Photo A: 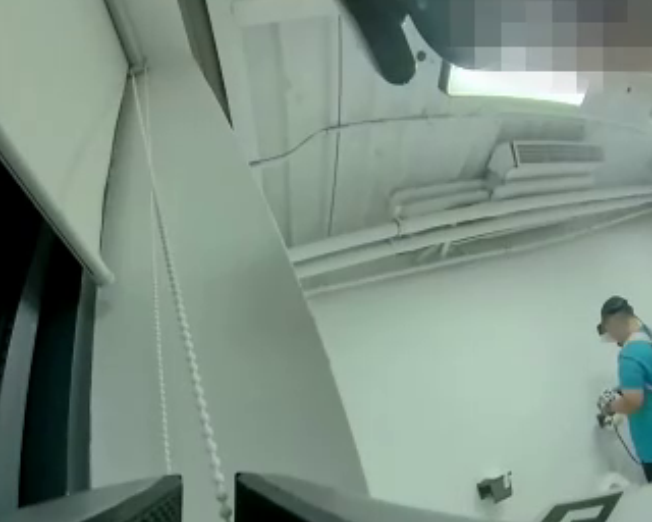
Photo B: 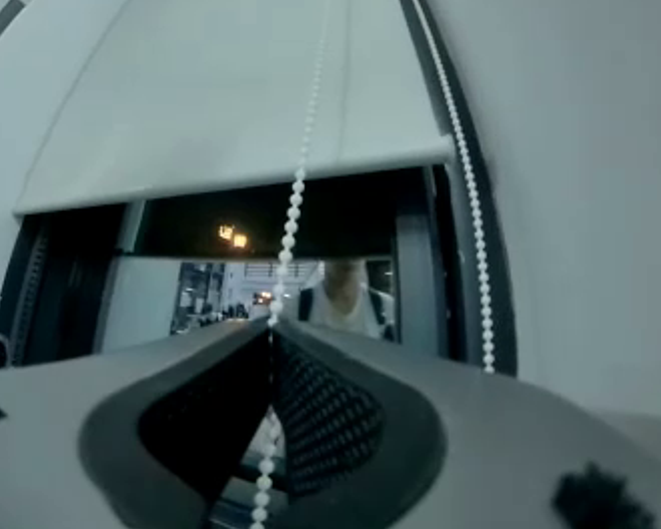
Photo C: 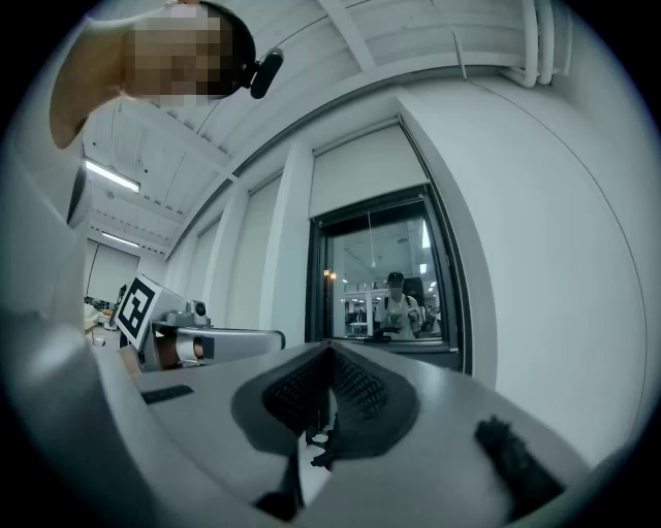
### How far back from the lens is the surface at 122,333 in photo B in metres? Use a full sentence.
The surface at 122,333 in photo B is at a depth of 0.62 meters.

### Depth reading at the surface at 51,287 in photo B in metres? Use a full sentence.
In camera coordinates, the surface at 51,287 in photo B has a depth of 0.48 meters.

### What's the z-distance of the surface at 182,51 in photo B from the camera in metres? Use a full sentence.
Measured from the camera, the surface at 182,51 in photo B is 0.36 meters away.

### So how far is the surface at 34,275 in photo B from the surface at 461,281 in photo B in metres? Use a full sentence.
The distance from the surface at 34,275 in photo B to the surface at 461,281 in photo B is 0.70 meters.

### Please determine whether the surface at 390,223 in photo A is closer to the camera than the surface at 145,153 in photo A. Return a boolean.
False

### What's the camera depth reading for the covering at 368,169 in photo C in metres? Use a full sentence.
The depth of the covering at 368,169 in photo C is 0.86 meters.

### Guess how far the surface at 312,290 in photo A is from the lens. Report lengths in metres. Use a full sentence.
The distance from the camera to the surface at 312,290 in photo A is 2.24 meters.

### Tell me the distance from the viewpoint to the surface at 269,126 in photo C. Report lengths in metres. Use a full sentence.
From the lens, the surface at 269,126 in photo C is about 1.03 meters away.

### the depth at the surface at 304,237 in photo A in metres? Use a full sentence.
The photo places the surface at 304,237 in photo A at a depth of 2.35 meters.

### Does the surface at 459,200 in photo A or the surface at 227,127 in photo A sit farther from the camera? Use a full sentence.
Measured from the camera, the farther of the surface at 459,200 in photo A and the surface at 227,127 in photo A is the surface at 459,200 in photo A.

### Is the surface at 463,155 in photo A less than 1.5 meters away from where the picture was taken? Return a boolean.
False

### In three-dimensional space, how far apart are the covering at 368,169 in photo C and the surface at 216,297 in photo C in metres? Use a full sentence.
The Euclidean distance from the covering at 368,169 in photo C to the surface at 216,297 in photo C measures 1.51 meters.

